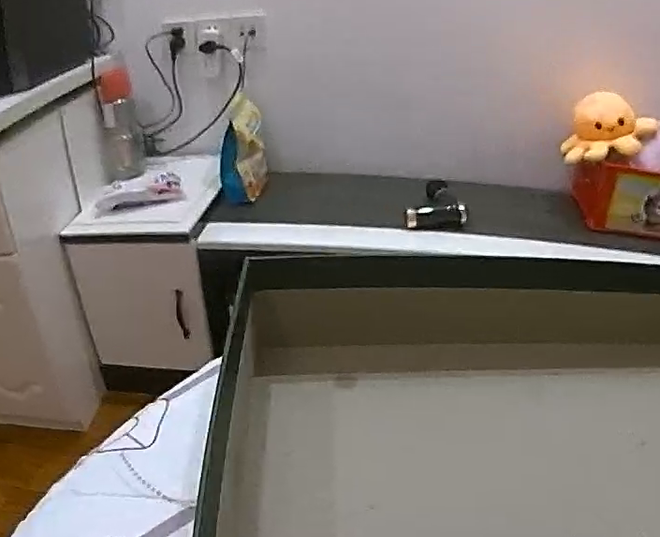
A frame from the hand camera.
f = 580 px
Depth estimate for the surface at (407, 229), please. Depth: 1.13 meters.
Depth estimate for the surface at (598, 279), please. Depth: 0.29 meters.
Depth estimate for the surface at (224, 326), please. Depth: 1.22 meters.
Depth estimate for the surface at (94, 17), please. Depth: 1.24 meters.
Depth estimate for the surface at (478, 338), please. Depth: 0.30 meters.
